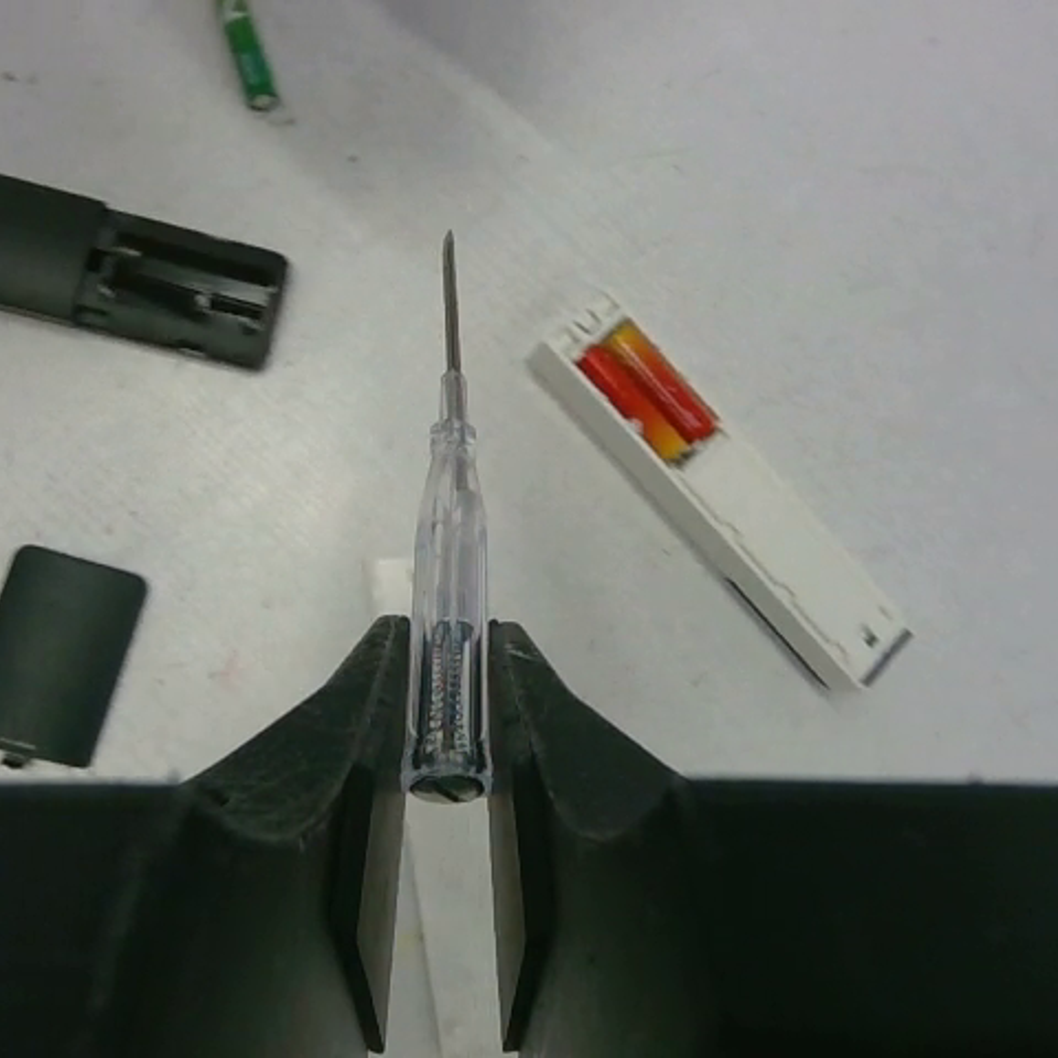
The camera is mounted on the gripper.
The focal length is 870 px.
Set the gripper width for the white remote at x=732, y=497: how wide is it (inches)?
1.4
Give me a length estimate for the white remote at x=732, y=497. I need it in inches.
5.8
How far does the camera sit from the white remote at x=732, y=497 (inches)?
10.6
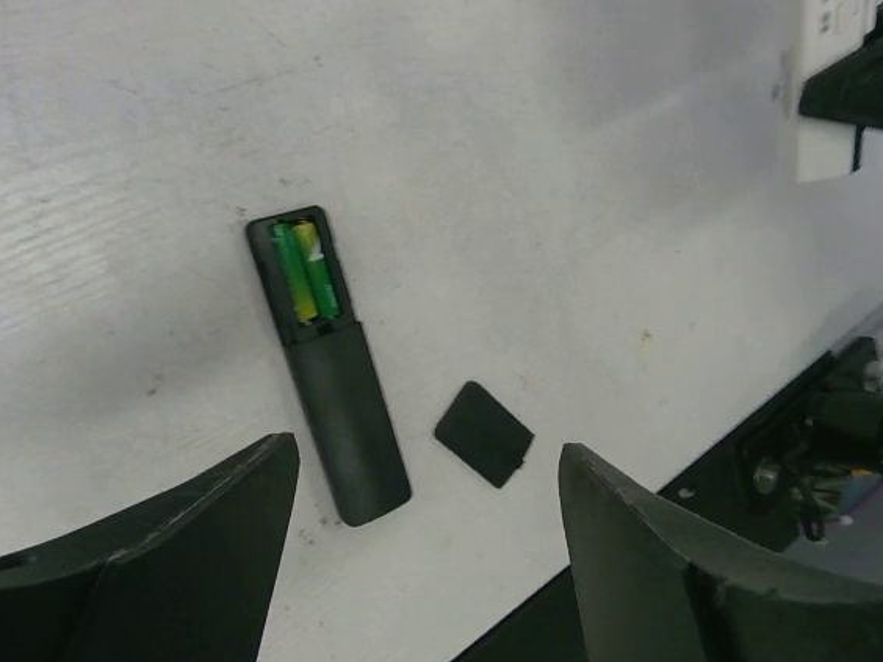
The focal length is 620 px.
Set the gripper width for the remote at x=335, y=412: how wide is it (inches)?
1.5
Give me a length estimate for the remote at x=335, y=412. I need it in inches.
5.8
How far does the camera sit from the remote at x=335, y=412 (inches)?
11.3
